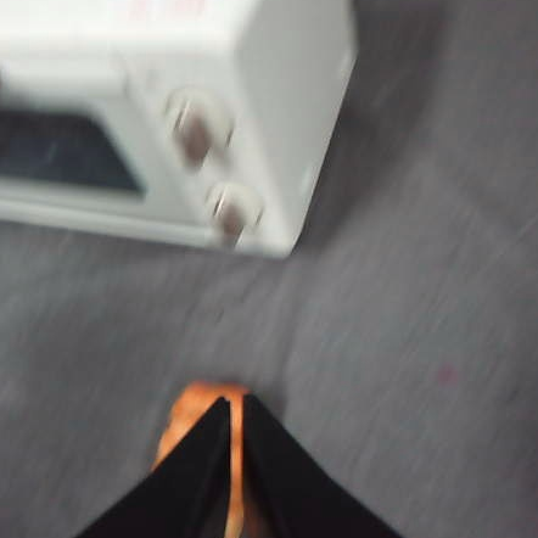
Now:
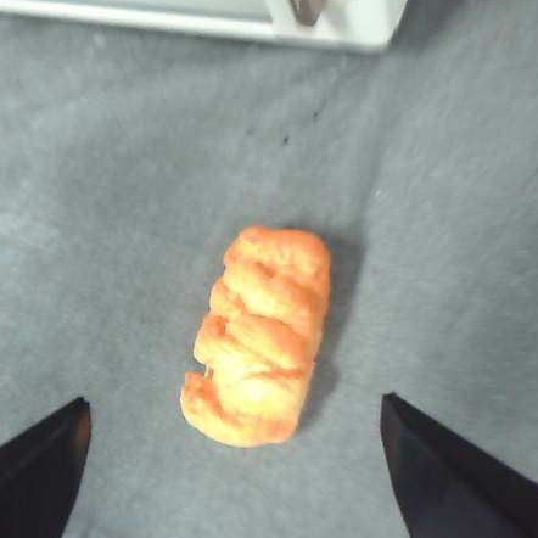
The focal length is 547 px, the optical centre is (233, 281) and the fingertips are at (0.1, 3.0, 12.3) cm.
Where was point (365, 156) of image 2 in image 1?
[283, 328]
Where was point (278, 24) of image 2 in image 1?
[209, 237]
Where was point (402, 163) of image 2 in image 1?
[311, 334]
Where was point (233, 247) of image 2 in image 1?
[179, 400]
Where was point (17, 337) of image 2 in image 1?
out of view
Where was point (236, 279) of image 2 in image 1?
[182, 426]
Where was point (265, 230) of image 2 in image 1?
[206, 384]
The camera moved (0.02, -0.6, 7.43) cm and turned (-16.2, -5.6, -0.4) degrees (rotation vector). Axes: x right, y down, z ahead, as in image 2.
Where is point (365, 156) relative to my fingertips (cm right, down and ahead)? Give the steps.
Same point in image 1: (283, 328)
Lens distortion: small
Without the rotation = (283, 328) rotated by (16.2, 5.6, 0.4) degrees = (339, 172)
Shift in x = 339 − 365 = -26 px
Pixels from centre = 339 − 233 = 106 px
Depth = (focal length × move right − pixels from centre × move ahead) ÷ shift = (547 × 0.02 − 106 × 7.43) ÷ (-26) = (10.94 − 787.58) ÷ (-26) = -776.64 ÷ (-26) = 29.9 cm
Right of the camera = (x − centre x) × depth ÷ focal length = (365 − 233) × 29.9 ÷ 547 = 7.2 cm
Down from the camera = (y − centre y) × depth ÷ focal length = (156 − 281) × 29.9 ÷ 547 = -6.8 cm
Offset = (right, down, depth) − fingertips = (7.2, -6.8, 29.9) − (0.1, 3.0, 12.3) = (7.1, -9.8, 17.6) cm
Between the fingers? no
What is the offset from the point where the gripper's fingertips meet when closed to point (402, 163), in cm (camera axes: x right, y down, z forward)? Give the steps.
Same point in image 1: (311, 334)
Lens distortion: small
Without the rotation = (311, 334) rotated by (16.2, 5.6, 0.4) degrees = (368, 178)
Shift in x = 368 − 402 = -34 px
Pixels from centre = 368 − 233 = 135 px
Depth = (focal length × move right − pixels from centre × move ahead) ÷ shift = (547 × 0.02 − 135 × 7.43) ÷ (-34) = (10.94 − 1003.05) ÷ (-34) = -992.11 ÷ (-34) = 29.2 cm
Right of the camera = (x − centre x) × depth ÷ focal length = (402 − 233) × 29.2 ÷ 547 = 9.0 cm
Down from the camera = (y − centre y) × depth ÷ focal length = (163 − 281) × 29.2 ÷ 547 = -6.3 cm
Offset = (right, down, depth) − fingertips = (9.0, -6.3, 29.2) − (0.1, 3.0, 12.3) = (8.9, -9.3, 16.9) cm
Between the fingers? no
